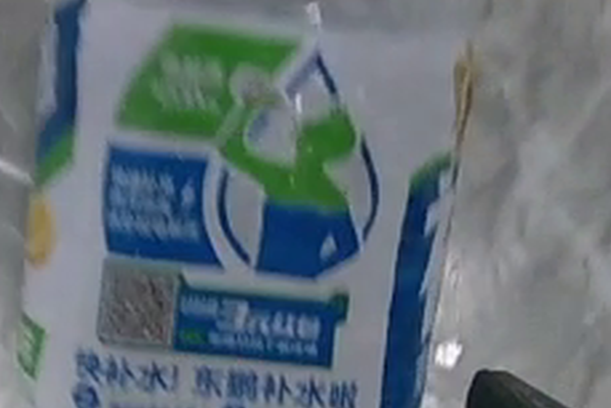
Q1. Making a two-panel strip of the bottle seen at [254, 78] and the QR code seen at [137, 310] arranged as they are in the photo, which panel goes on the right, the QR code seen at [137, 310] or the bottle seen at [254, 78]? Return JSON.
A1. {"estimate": "the bottle"}

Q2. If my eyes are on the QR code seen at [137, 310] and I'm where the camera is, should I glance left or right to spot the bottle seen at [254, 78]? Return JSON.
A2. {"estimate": "right"}

